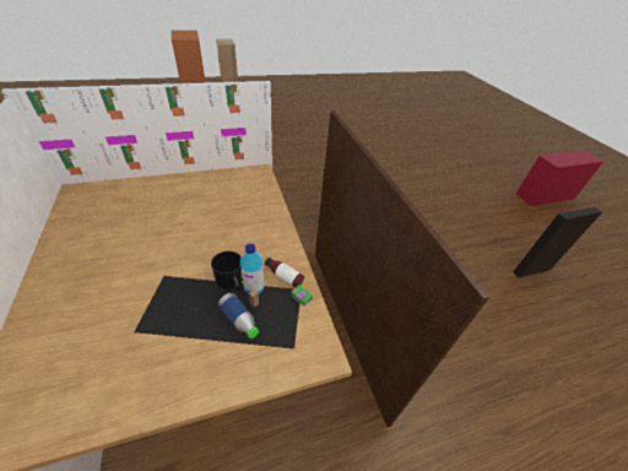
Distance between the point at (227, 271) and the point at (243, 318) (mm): 226
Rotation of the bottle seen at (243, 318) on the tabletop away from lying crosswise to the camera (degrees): 48
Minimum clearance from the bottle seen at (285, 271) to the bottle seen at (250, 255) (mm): 40
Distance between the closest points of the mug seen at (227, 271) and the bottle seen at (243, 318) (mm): 16
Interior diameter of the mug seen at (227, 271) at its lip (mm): 92
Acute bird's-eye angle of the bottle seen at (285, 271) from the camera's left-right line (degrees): 35
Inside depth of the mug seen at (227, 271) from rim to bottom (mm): 76
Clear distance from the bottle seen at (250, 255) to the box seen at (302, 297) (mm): 92
